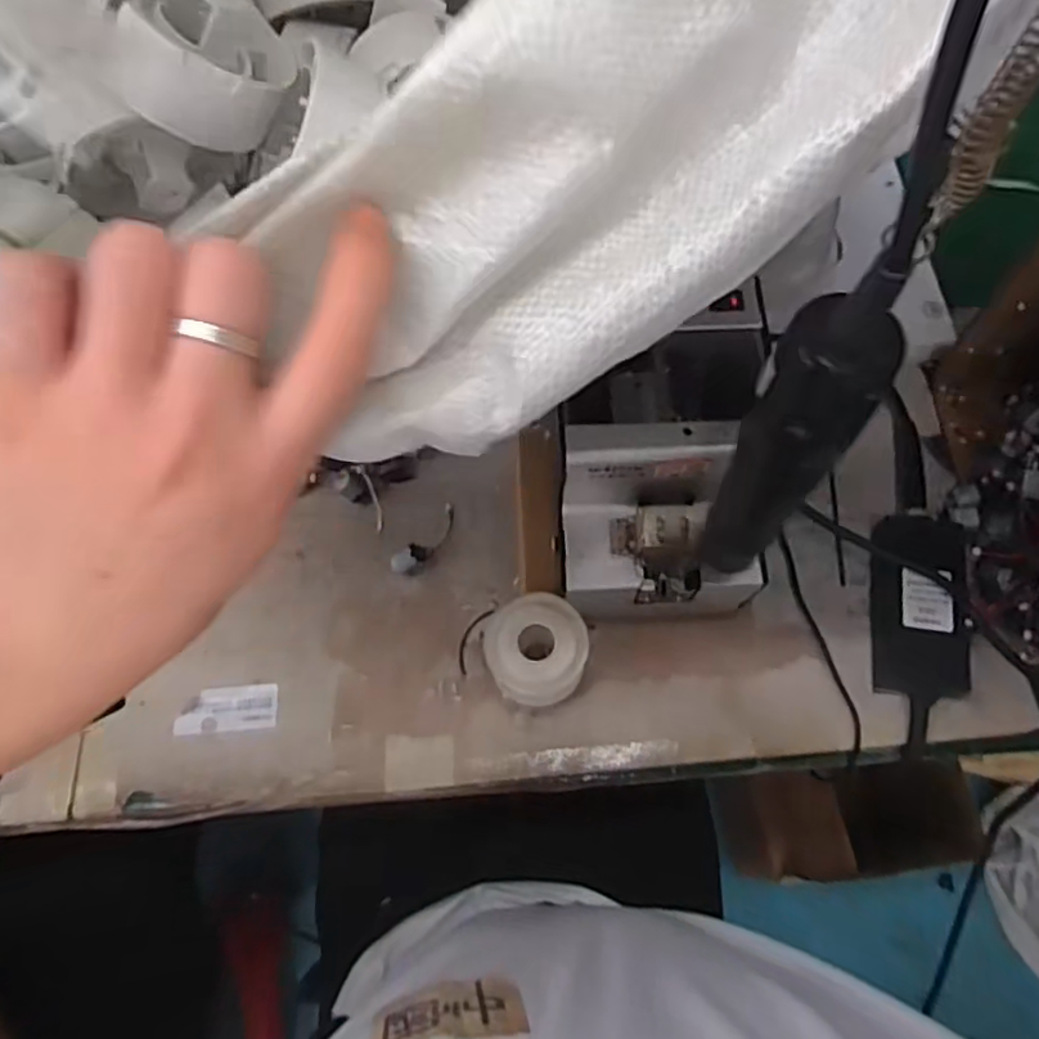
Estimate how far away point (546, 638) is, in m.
0.45
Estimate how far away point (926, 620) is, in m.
0.49
